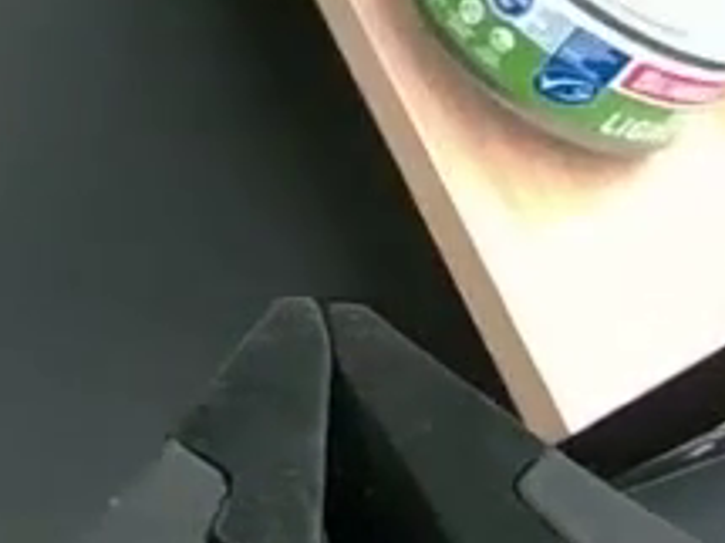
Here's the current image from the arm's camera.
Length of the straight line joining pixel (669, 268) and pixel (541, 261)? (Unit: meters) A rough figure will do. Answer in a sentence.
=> The Euclidean distance from pixel (669, 268) to pixel (541, 261) measures 0.04 meters.
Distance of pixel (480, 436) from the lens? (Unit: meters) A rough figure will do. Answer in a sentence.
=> The distance between the lens and pixel (480, 436) is 0.08 meters.
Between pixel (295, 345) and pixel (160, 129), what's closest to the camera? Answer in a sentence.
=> Of pixel (295, 345) and pixel (160, 129), the camera is closer to pixel (295, 345).
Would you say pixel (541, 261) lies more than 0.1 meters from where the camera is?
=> yes
